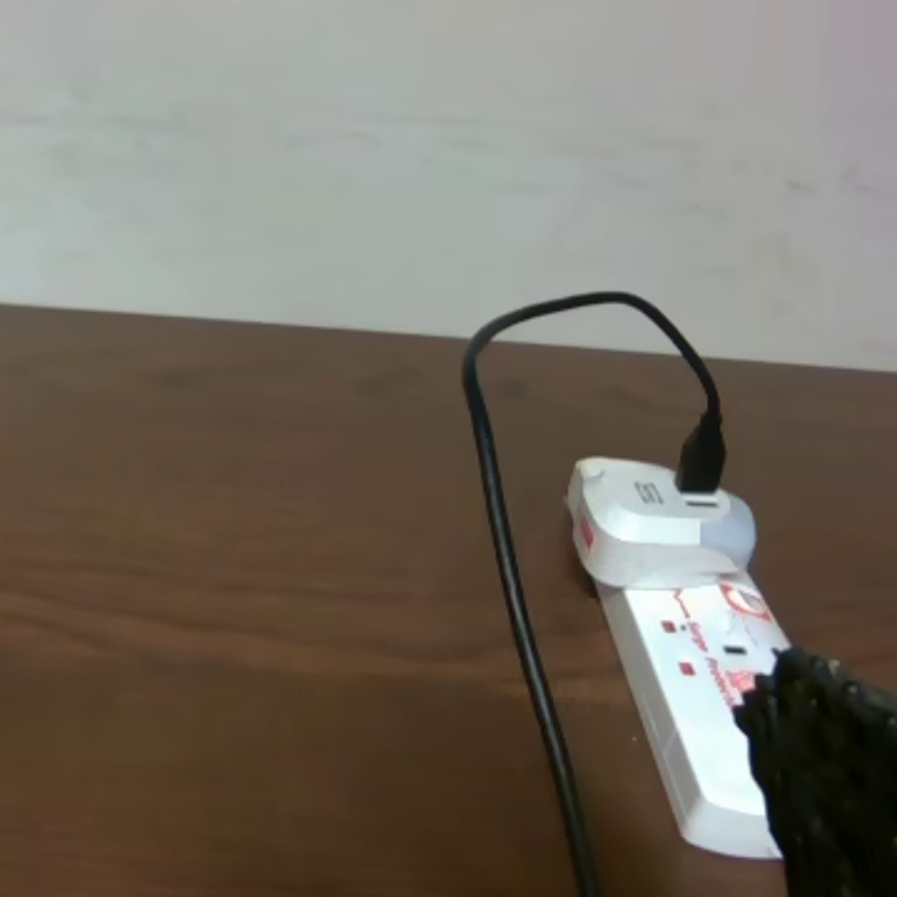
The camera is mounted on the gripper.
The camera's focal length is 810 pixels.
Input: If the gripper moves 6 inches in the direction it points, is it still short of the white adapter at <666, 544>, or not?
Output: yes
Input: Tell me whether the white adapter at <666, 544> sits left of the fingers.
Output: no
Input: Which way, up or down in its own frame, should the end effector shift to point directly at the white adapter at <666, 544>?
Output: down
